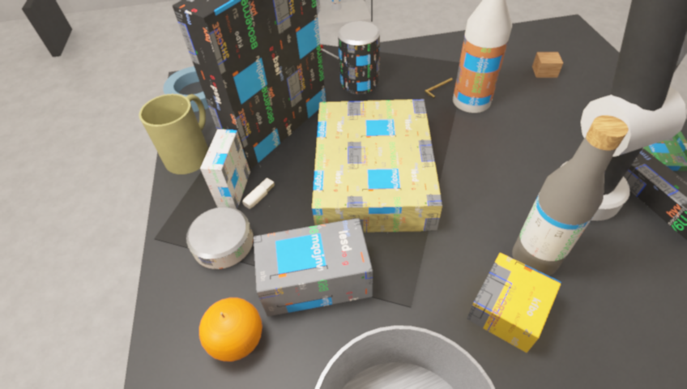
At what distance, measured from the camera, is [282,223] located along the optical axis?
625 mm

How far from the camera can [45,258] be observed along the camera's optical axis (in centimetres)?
157.4

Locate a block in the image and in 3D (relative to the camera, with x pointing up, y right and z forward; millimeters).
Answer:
(547,65), at (241, 380, 798)

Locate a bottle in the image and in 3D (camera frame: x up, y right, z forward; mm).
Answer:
(569, 198), at (-5, 235, 445)

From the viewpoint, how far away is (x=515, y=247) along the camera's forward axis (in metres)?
0.564

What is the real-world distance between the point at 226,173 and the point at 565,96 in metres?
0.615

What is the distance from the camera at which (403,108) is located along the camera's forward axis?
27.00 inches

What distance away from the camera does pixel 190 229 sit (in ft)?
1.909

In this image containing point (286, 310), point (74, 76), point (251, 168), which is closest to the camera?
point (286, 310)

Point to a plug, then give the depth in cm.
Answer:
(258, 194), 64.5 cm

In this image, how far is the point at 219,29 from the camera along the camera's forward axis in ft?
1.715

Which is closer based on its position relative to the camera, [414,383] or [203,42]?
[414,383]

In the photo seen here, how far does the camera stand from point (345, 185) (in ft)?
1.925

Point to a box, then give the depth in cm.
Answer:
(514, 302), 48.4 cm

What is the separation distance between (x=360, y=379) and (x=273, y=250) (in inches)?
7.04

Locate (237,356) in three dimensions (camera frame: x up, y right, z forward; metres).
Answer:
(-0.180, -0.117, 0.473)

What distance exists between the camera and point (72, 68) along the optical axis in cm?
237.1

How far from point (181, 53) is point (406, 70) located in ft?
6.431

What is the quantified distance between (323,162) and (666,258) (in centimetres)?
47.4

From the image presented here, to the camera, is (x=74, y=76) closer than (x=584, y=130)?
No

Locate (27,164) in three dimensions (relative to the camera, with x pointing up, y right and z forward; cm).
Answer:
(13.5, -140.5, 190.0)
